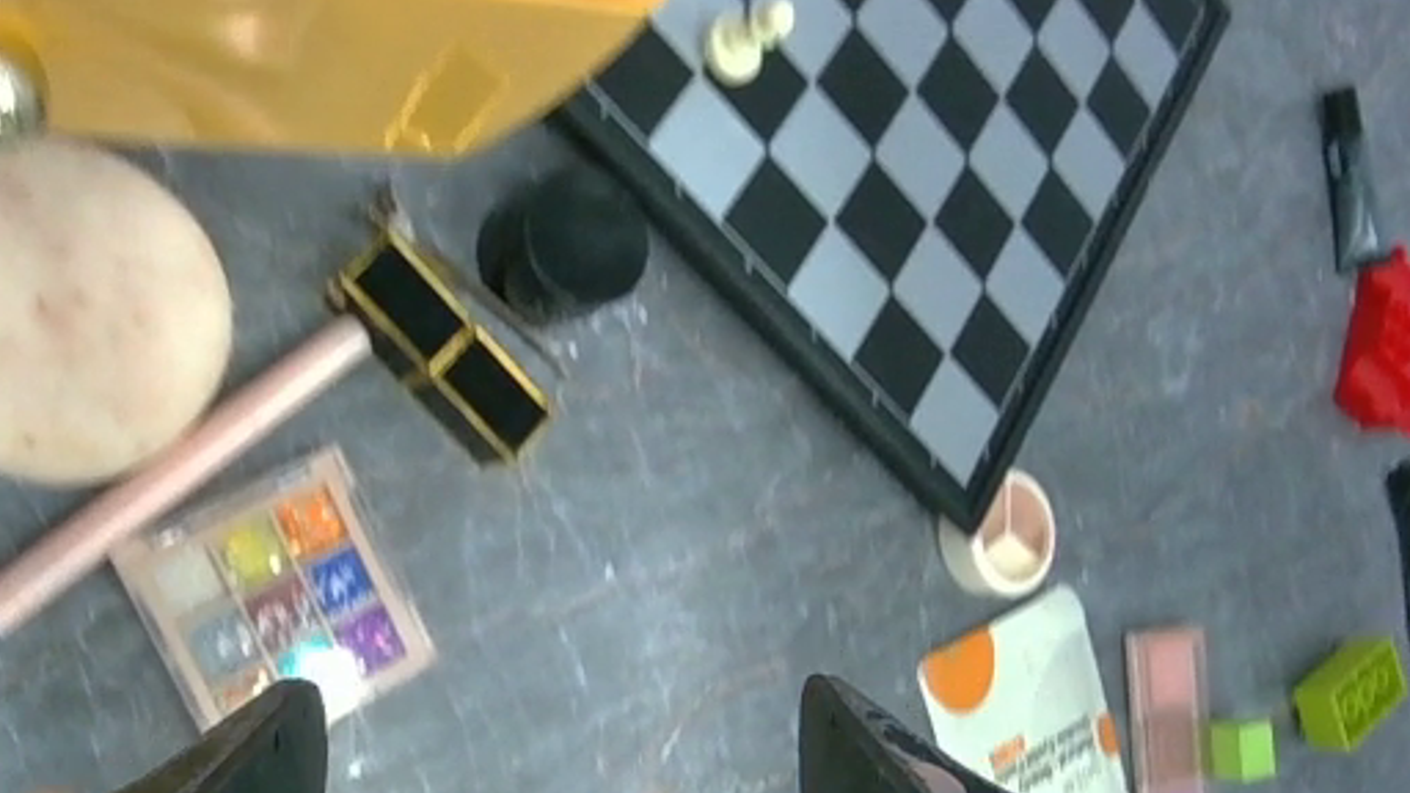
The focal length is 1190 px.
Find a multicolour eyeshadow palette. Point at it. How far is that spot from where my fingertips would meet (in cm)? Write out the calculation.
Where the fingertips would meet: at (556, 695), depth ≈ 14.9 cm
Multicolour eyeshadow palette: at (276, 587), depth ≈ 33.6 cm
Ahead = object depth - fingertip depth = 33.6 - 14.9 = 18.7 cm
Right of the fingertips ≈ -8.1 cm
Down from the fingertips ≈ -0.7 cm
Total distance = sqrt(ahead^2 + right^2 + down^2) = sqrt(18.7^2 + (-8.1)^2 + (-0.7)^2) = 20.4 cm
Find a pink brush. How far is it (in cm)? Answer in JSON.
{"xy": [172, 474], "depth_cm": 31.9}
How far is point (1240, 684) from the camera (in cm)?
57.0
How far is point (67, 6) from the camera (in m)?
0.180
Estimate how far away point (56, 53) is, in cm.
19.4
